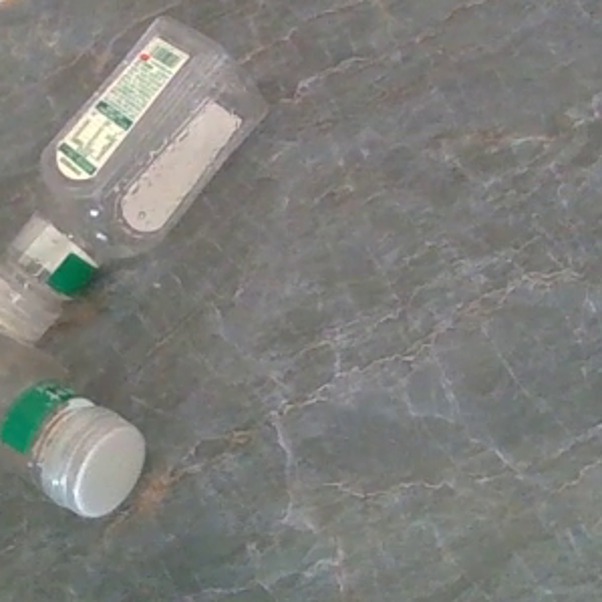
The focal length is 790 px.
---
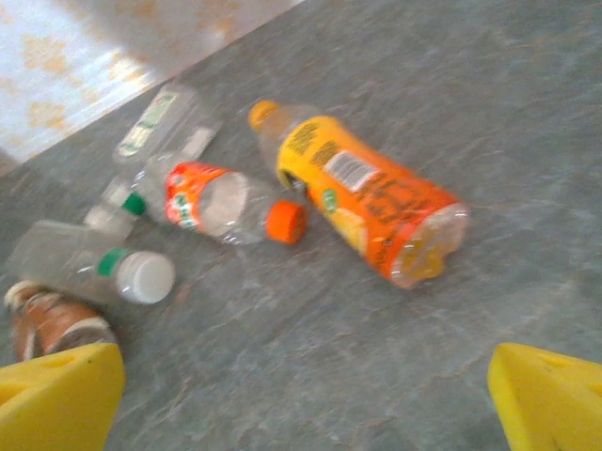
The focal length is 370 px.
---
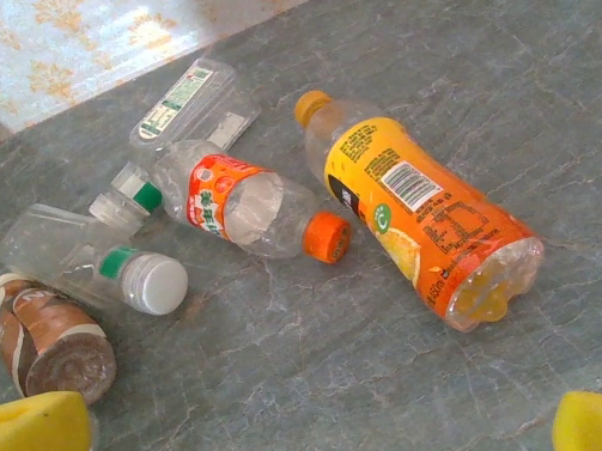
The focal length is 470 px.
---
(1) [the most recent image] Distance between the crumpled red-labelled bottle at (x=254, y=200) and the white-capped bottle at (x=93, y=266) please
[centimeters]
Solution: 12.4 cm
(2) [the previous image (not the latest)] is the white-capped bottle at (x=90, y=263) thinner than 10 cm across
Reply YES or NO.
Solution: YES
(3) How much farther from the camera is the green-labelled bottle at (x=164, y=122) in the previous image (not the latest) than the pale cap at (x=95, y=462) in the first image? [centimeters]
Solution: 4.8 cm
